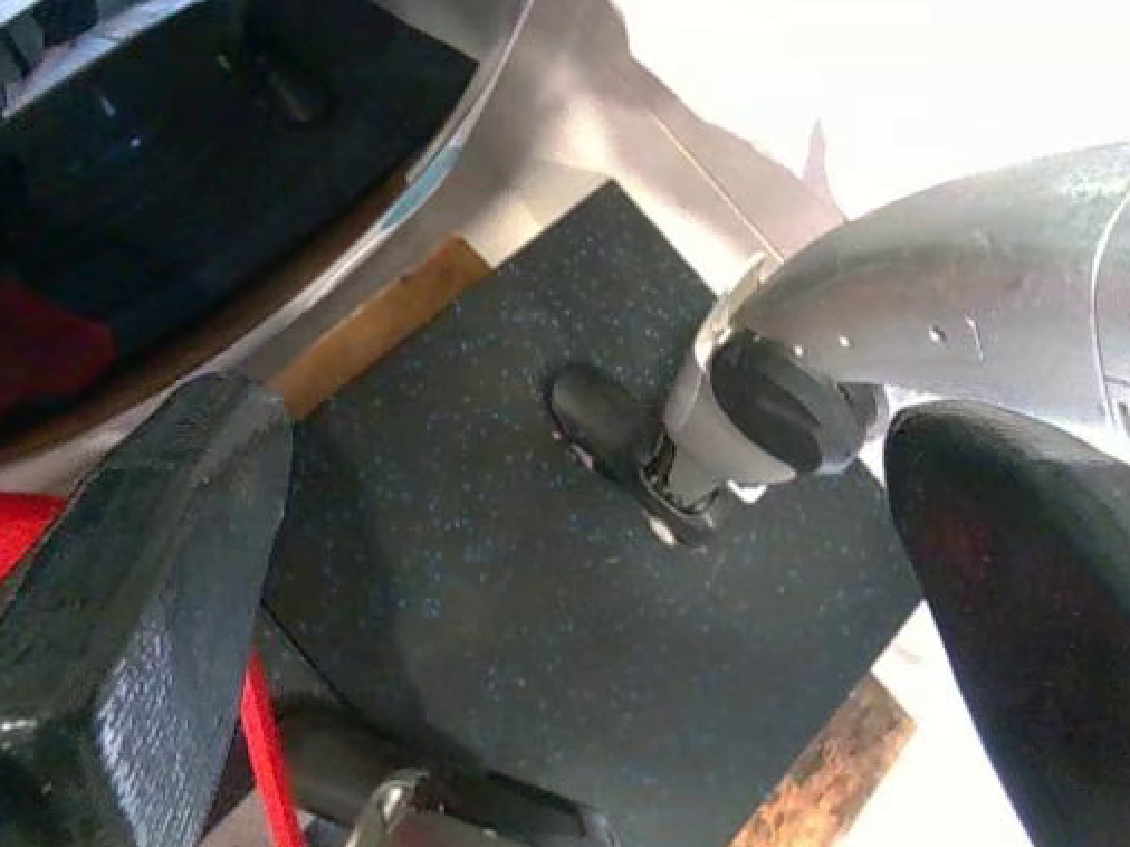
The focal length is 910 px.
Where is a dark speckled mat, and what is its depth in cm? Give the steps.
Pixel: (543, 544)
Edges: (398, 349), (777, 783)
Size in pixels = √((777 - 398)² + (783 - 349)²) = 576 px
Physical size ≈ 47.2 cm
Depth = focal length × physical size / size in pixels = 910 × 47.2 / 576 = 74.6 cm
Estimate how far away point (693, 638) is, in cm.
74.5
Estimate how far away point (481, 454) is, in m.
0.749
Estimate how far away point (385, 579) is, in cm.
70.7
